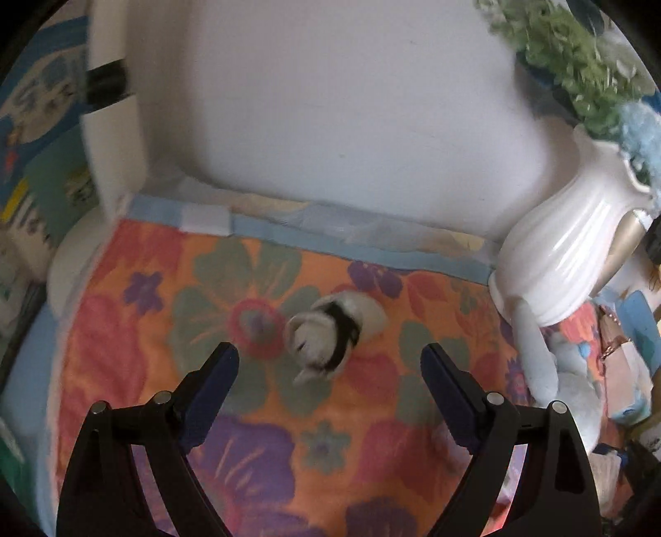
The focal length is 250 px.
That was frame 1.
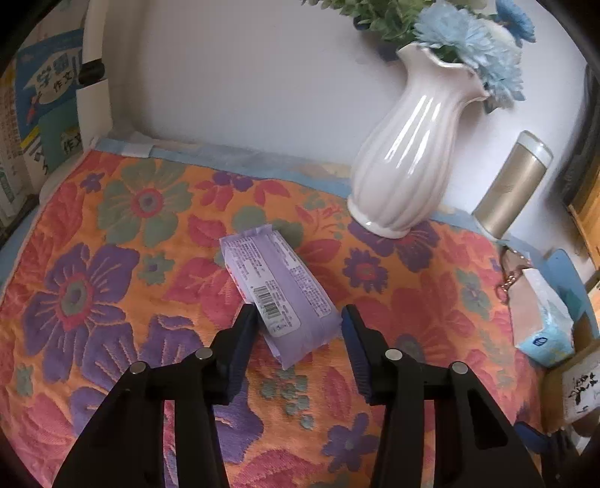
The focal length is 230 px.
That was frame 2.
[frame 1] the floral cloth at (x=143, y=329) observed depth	0.11m
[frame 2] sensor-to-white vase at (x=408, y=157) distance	0.15m
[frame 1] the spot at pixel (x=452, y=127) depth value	0.17m
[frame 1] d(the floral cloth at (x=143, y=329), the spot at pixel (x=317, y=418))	0.10m
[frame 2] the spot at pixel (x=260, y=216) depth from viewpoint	0.19m
